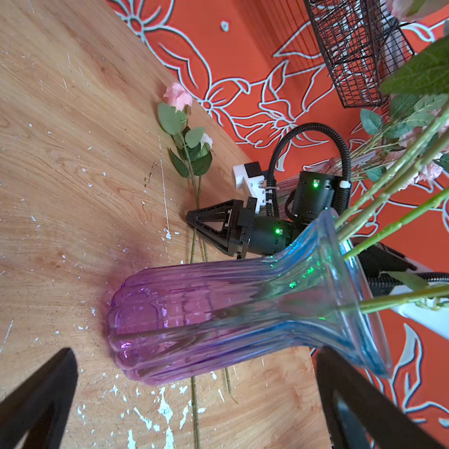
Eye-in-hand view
(1) Would the vase at pixel <195, 318> need a longer hook than the pink bloom at pixel <177, 97> to pull it in to the camera?
Options: yes | no
Solution: no
(2) If the gripper ignored the item closer to the image's top edge, which of the vase at pixel <195, 318> or the pink bloom at pixel <177, 97> would it pick?
Options: the vase | the pink bloom
Solution: the vase
